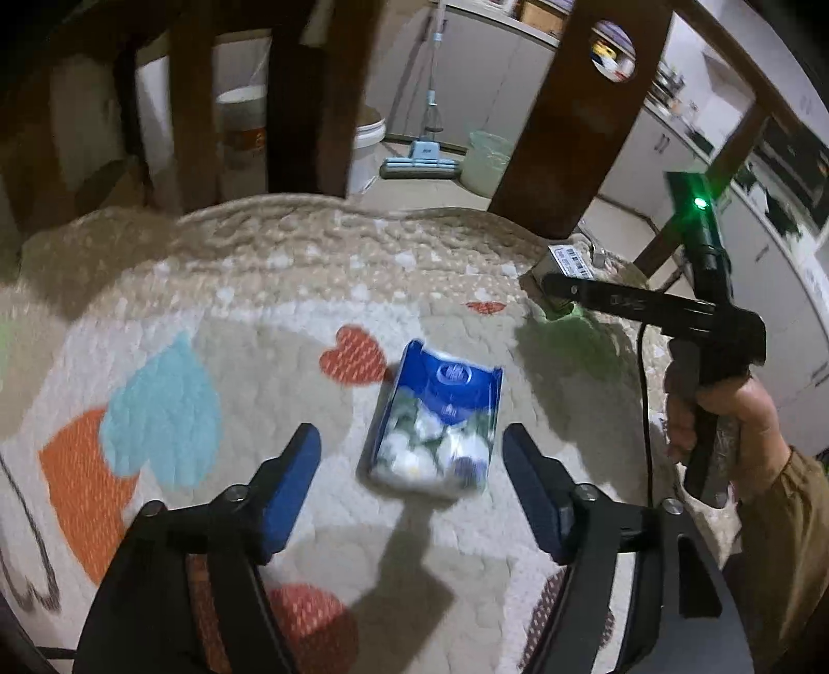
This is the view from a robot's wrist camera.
[INFO] the small blue packet located at column 436, row 438 width across: 2.1 inches
[INFO] the small blue packet located at column 436, row 438 distance from viewpoint: 5.5 inches
